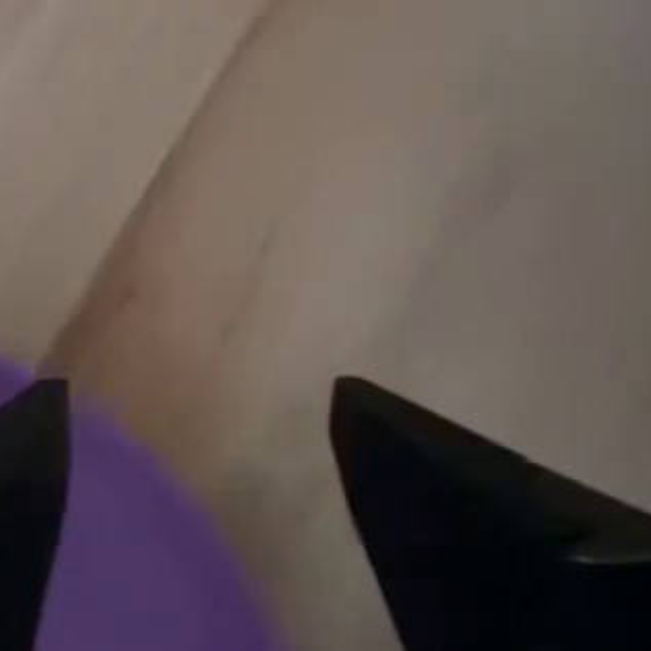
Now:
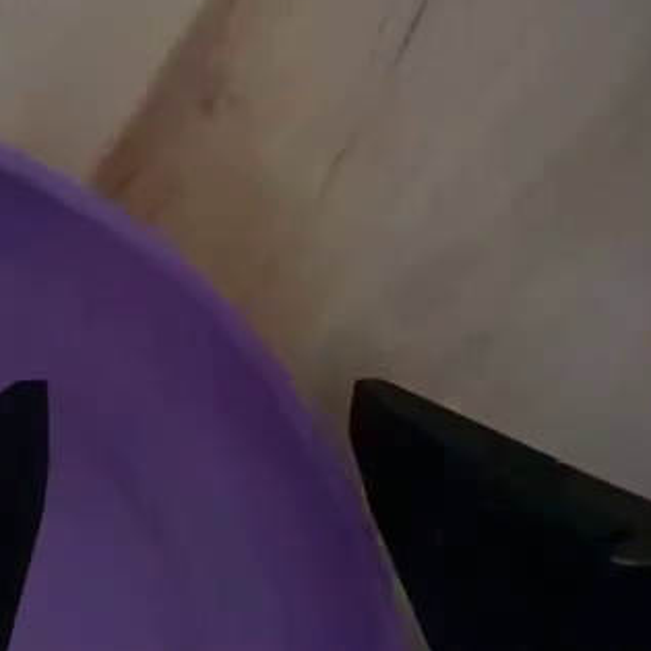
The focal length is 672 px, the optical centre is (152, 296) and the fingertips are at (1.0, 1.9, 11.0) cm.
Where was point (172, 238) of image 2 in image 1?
[106, 406]
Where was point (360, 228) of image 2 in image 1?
[245, 383]
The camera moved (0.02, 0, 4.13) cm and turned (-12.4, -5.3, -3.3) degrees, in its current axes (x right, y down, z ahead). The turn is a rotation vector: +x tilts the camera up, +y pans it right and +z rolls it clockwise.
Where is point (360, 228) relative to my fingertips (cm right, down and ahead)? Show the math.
Same point in image 1: (245, 383)
Lens distortion: small
Corrected for the turn = (245, 383) rotated by (12.4, 5.3, 3.3) degrees = (308, 244)
Disparity in x = 308 - 360 = -52 px
Pixels from centre = 308 - 152 = 156 px
Depth = (focal length · move right - pixels from centre · move ahead) / disparity = (672 · 0.02 - 156 · 4.13) / (-52) = (13.44 - 644.28) / (-52) = -630.84 / (-52) = 12.1 cm
Right of the camera = (x - centre x) · depth / focal length = (360 - 152) · 12.1 / 672 = 3.7 cm
Down from the camera = (y - centre y) · depth / focal length = (228 - 296) · 12.1 / 672 = -1.2 cm
From the fingertips = (right, down, depth) - fingertips = (3.7, -1.2, 12.1) - (1.0, 1.9, 11.0) = (2.7, -3.1, 1.1) cm
If I closed now, would that point be between the fingertips? no
